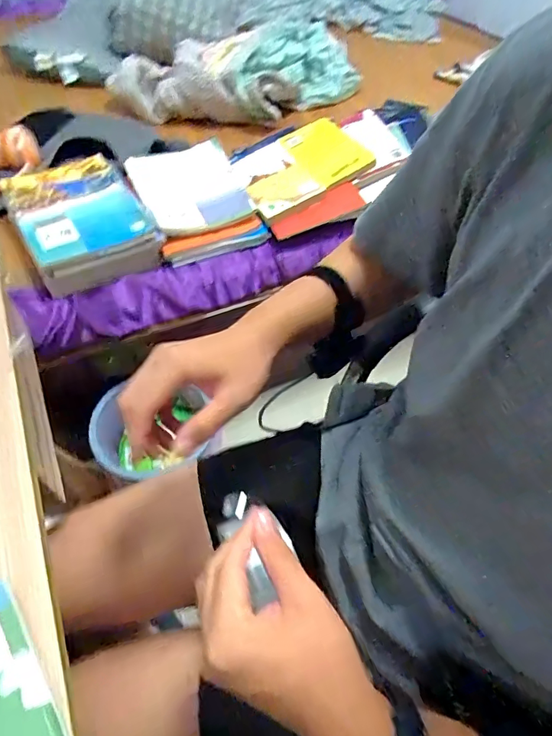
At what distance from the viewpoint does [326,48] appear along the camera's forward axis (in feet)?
4.589

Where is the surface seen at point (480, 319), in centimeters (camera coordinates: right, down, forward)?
(13.3, -3.1, 28.5)

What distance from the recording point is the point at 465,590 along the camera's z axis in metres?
0.330

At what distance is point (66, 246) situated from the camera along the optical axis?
0.803 m

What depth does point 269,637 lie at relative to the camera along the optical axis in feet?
0.824

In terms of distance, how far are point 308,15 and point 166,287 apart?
143.8cm

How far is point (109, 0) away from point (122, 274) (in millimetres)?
1029

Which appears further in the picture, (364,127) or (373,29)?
(373,29)

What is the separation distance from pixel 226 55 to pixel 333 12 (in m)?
0.828

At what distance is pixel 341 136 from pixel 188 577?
0.979 m

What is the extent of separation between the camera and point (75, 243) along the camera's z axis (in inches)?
31.93

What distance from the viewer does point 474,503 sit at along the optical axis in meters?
0.321

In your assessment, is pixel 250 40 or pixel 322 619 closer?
pixel 322 619

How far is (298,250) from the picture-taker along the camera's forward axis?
95.2 cm

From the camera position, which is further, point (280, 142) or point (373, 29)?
point (373, 29)

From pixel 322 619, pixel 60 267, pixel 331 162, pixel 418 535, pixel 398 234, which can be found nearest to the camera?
pixel 322 619

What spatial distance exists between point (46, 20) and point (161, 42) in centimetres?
35.2

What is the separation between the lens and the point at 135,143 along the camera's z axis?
126.6cm

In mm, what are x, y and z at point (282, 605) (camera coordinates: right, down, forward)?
(4, 145, 267)

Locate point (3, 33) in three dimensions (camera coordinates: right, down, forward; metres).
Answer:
(-0.935, -1.145, 1.500)

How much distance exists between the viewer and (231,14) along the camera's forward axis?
5.246 ft

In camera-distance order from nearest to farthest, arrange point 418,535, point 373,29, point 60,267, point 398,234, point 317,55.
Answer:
point 418,535
point 398,234
point 60,267
point 317,55
point 373,29

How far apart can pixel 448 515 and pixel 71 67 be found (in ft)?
5.239
